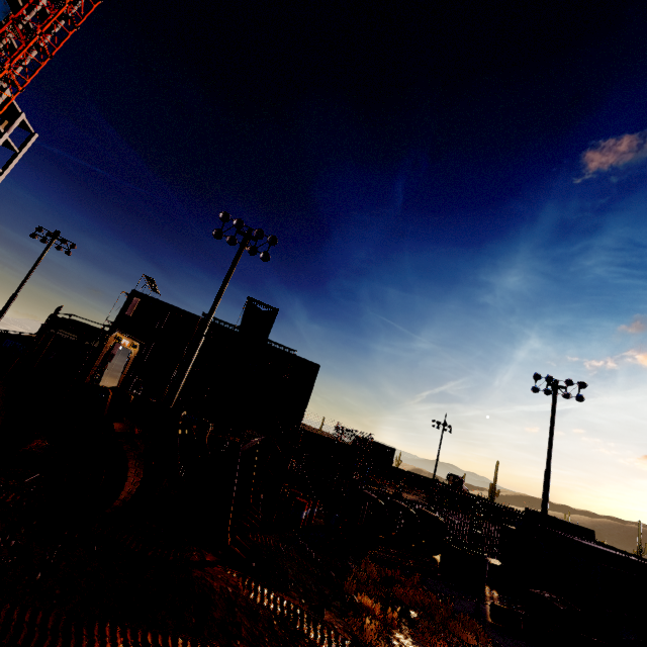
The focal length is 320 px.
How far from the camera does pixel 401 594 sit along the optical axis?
9375 mm

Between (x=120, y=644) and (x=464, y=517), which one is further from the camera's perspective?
(x=464, y=517)

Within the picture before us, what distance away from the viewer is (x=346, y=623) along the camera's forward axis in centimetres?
687

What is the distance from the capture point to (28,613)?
4.45m

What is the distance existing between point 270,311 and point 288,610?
34.8 m

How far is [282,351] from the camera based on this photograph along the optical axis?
41.5m

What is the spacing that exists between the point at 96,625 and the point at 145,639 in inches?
28.3

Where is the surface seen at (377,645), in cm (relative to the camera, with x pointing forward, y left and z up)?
(638, -107, -635)

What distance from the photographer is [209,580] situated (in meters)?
6.29

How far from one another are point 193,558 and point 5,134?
64.4m

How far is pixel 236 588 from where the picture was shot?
641 centimetres

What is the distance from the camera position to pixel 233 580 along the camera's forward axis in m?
6.66

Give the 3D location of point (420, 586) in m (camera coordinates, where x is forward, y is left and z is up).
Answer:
(10.62, -3.17, -8.65)

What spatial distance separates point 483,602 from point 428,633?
17.2 feet

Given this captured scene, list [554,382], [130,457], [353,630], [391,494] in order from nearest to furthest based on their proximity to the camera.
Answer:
[353,630] → [130,457] → [554,382] → [391,494]

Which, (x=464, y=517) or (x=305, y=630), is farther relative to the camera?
(x=464, y=517)

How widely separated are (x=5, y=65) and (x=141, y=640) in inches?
1796

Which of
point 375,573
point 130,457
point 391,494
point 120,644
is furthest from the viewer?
point 391,494

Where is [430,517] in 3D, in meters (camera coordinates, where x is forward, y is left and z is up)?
(15.38, -5.07, -9.20)

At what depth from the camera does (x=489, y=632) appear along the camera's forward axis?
8.97 m

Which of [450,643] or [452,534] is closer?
[450,643]

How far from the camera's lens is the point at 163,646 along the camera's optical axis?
462 centimetres

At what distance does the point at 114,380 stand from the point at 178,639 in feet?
24.7
